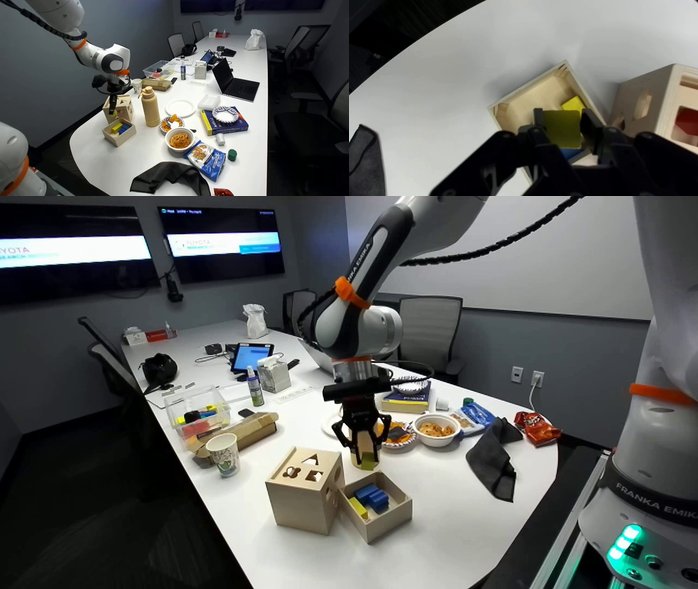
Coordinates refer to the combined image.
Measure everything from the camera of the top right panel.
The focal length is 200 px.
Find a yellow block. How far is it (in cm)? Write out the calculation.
Pixel: (563, 130)
Edge pixels: (561, 110), (563, 148)
Size in pixels = sqrt((563 - 561)^2 + (148 - 110)^2) = 38 px
Actual size ≈ 3.2 cm
Distance = focal length * actual size / size in pixels = 200 * 3.2 / 38 = 16.8 cm
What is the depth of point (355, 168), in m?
0.37
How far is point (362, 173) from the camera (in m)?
0.36
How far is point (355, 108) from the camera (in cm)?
37.8
